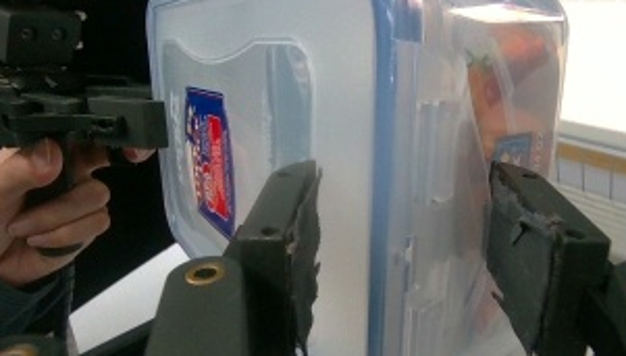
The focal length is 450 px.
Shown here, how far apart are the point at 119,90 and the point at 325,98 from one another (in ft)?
0.649

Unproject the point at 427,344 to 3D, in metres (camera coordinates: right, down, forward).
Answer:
(0.025, 0.037, 0.097)

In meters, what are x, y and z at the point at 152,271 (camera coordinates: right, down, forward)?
(-0.197, 0.117, 0.582)

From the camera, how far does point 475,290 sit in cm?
11.3

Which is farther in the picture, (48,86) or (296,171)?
(48,86)

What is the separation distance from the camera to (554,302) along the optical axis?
0.073 metres

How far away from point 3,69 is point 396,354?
0.263 meters

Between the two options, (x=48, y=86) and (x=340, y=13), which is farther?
(x=48, y=86)

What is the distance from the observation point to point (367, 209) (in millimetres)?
92

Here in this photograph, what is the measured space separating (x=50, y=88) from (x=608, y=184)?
1.456 feet

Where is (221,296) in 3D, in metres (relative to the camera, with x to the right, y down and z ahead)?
(-0.013, 0.017, 0.065)

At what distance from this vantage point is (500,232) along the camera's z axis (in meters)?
0.095

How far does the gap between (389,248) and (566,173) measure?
0.414m

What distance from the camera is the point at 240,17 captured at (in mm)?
154

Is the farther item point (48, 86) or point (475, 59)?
point (48, 86)

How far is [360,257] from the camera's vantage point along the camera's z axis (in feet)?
0.314

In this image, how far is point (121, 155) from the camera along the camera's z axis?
0.922ft

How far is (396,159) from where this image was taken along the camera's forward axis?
8.3cm

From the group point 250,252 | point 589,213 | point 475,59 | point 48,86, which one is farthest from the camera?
point 589,213

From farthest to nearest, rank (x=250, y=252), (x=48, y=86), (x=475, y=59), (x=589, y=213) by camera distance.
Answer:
(x=589, y=213) → (x=48, y=86) → (x=475, y=59) → (x=250, y=252)

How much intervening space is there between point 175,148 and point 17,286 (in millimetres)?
156

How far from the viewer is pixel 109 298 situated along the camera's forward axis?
567 millimetres

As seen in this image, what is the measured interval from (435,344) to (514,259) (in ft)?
0.090
